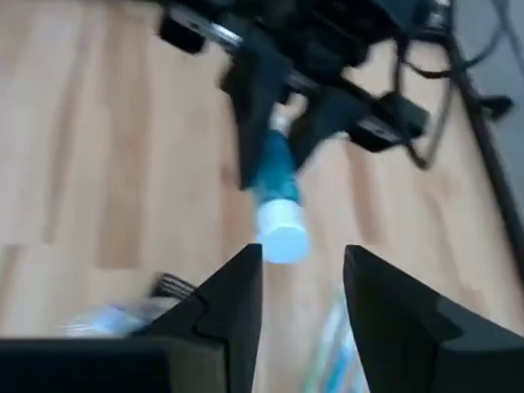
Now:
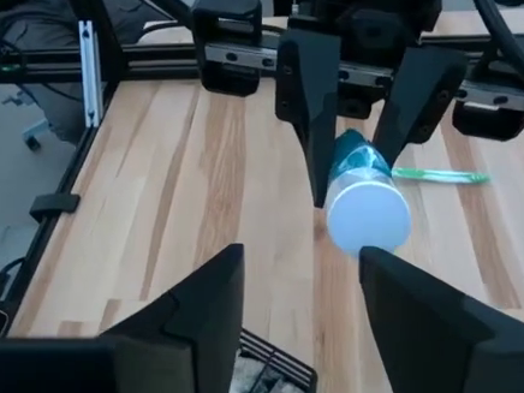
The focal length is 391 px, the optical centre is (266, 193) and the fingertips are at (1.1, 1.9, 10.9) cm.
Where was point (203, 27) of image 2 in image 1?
out of view
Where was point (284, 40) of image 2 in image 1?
[248, 46]
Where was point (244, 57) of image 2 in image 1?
[206, 31]
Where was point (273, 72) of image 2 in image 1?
[226, 50]
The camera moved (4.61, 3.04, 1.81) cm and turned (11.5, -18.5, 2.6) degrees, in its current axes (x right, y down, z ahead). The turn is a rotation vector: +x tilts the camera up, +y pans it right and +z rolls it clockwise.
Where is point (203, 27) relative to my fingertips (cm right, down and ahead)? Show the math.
In image 1: out of view, so can't triangulate
Depth by eye ≈ 20.0 cm
Right of the camera = (x − centre x) × depth / focal length = (203 − 266) × 20.0 / 391 = -3.2 cm
Down from the camera = (y − centre y) × depth / focal length = (27 − 193) × 20.0 / 391 = -8.5 cm
Offset = (right, down, depth) − fingertips = (-3.2, -8.5, 20.0) − (1.1, 1.9, 10.9) = (-4.3, -10.4, 9.1) cm
Is that point where the fingertips would close? no
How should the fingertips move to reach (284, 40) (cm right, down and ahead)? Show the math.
In image 1: (248, 46)
Lens distortion: small
Corrected for the turn = (248, 46) rotated by (-11.5, 18.5, -2.6) degrees = (370, 125)
Disparity in x = 370 − 284 = 86 px
Pixels from centre = 370 − 266 = 104 px
Depth = (focal length × move right − pixels from centre × move ahead) / disparity = (391 × 4.61 − 104 × 1.81) / 86 = (1802.51 − 188.24) / 86 = 1614.27 / 86 = 18.8 cm
Right of the camera = (x − centre x) × depth / focal length = (284 − 266) × 18.8 / 391 = 0.9 cm
Down from the camera = (y − centre y) × depth / focal length = (40 − 193) × 18.8 / 391 = -7.4 cm
Offset = (right, down, depth) − fingertips = (0.9, -7.4, 18.8) − (1.1, 1.9, 10.9) = (-0.2, -9.3, 7.9) cm
Is that point where the fingertips would close? no
